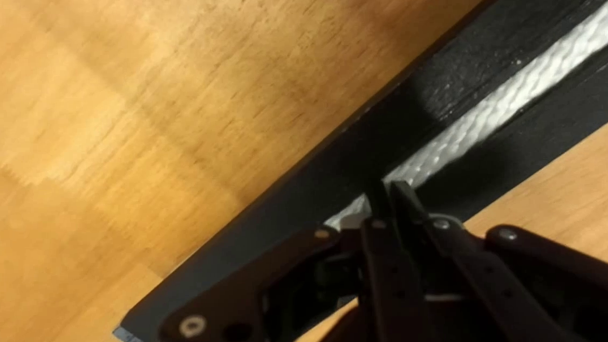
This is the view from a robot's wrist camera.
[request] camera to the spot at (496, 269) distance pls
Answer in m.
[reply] 0.095 m
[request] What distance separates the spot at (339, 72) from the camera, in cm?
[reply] 20.5 cm
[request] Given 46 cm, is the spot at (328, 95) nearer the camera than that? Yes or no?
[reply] yes
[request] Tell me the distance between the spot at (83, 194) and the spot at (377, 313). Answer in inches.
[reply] 8.7 in
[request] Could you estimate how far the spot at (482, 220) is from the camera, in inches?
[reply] 9.2 in
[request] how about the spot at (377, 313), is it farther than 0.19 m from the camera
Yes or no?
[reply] no
